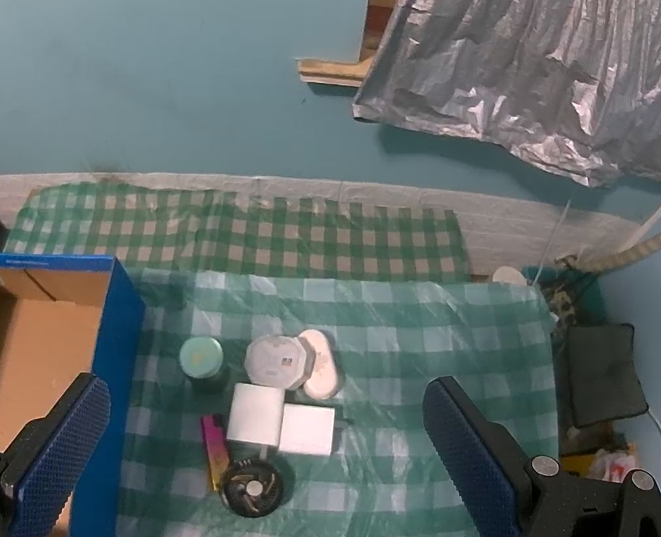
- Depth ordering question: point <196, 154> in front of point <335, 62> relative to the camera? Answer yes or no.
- No.
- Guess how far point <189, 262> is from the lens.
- 83.3 centimeters.
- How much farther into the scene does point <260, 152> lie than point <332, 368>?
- 44.6 centimeters.
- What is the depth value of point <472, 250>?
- 115.9 centimeters.
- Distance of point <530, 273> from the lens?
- 120.7 centimeters.
